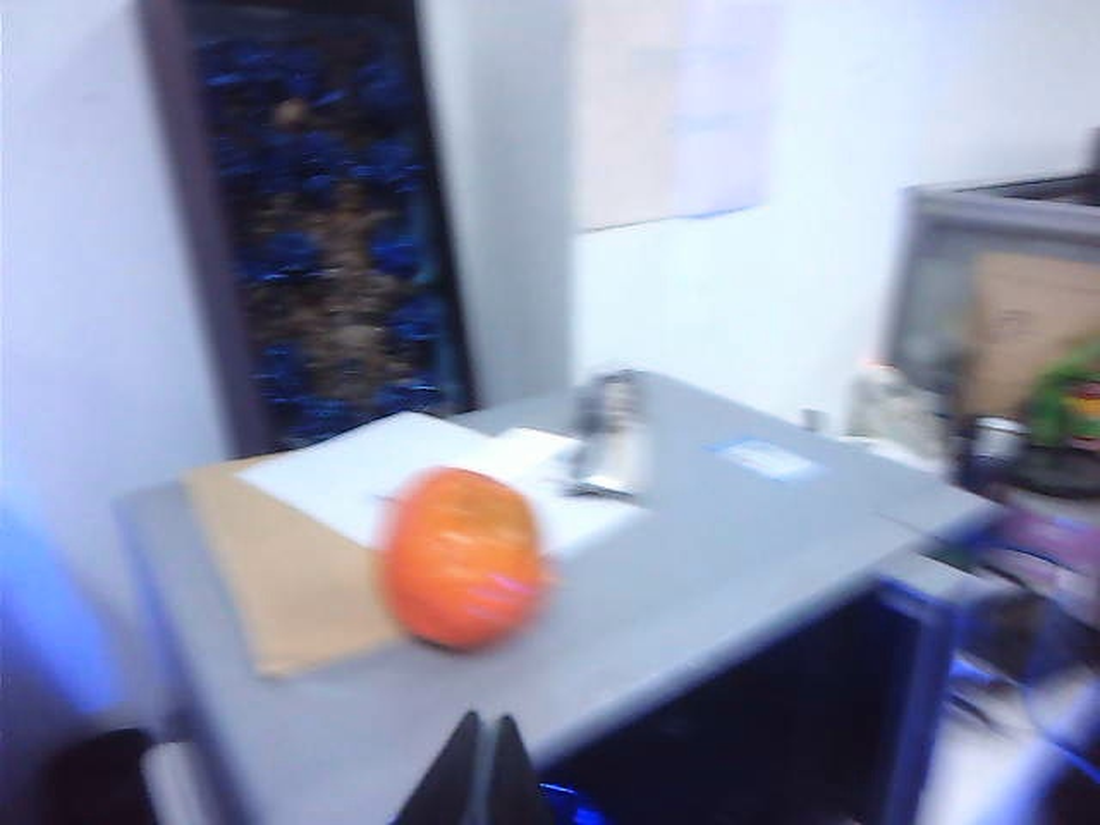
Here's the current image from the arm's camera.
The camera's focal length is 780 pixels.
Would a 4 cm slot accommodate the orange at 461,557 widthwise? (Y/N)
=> N
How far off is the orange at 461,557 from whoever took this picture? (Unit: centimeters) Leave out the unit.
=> 31.4
